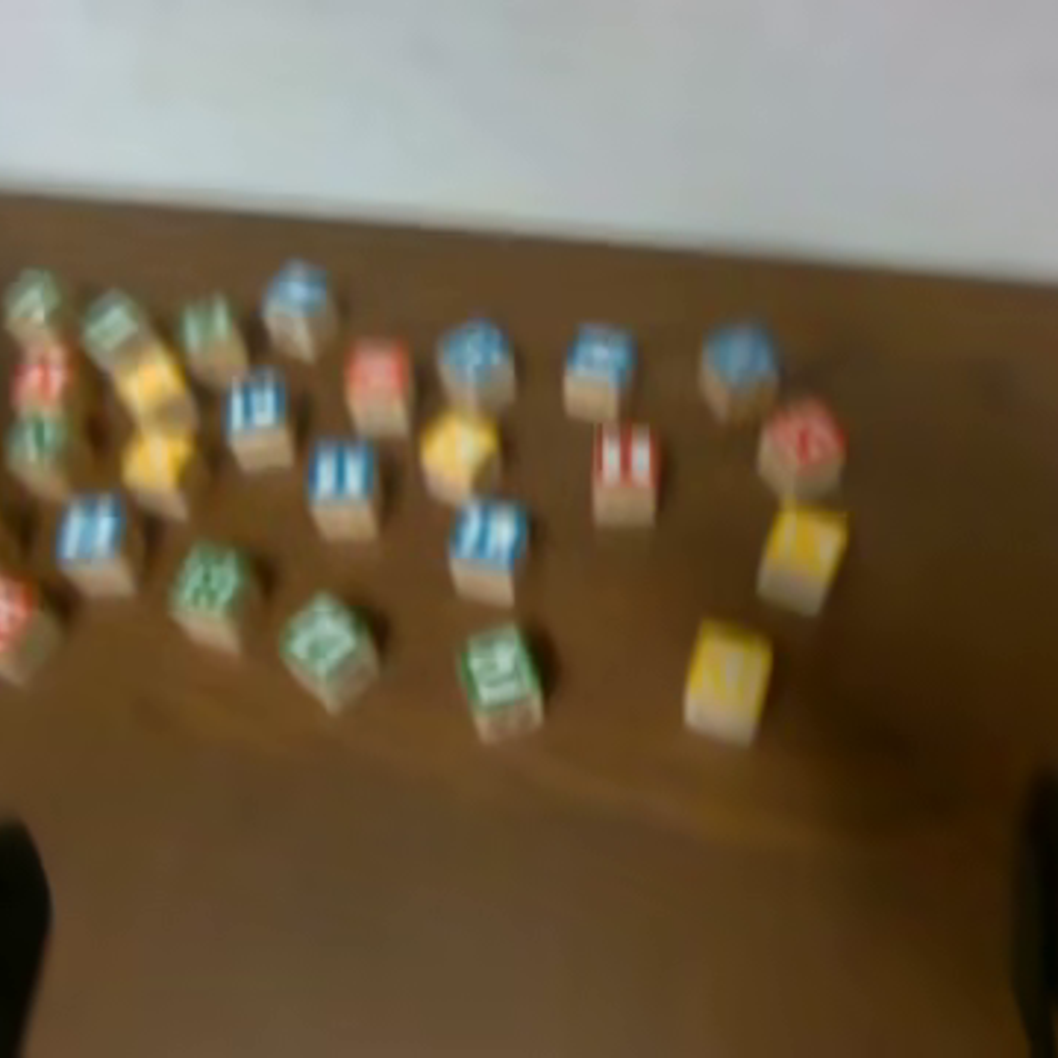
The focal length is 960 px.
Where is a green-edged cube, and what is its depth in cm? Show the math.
Position in the image: (498, 662)
Edges: (484, 632), (517, 732)
Size in the image = sqrt((517 - 484)^2 + (732 - 632)^2) = 105 px
Physical size ≈ 4.6 cm
Depth = focal length * physical size / size in the image = 960 * 4.6 / 105 = 42.1 cm
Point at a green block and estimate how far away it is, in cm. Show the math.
Position in the image: (216, 574)
Edges: (177, 578), (251, 578)
Size in the image = 251 - 177 = 74 px
Physical size ≈ 3.5 cm
Depth = focal length * physical size / size in the image = 960 * 3.5 / 74 = 45.4 cm
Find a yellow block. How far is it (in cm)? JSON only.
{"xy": [803, 545], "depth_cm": 42.5}
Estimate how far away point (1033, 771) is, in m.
0.394
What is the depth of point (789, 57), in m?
0.474
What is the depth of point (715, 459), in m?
0.493
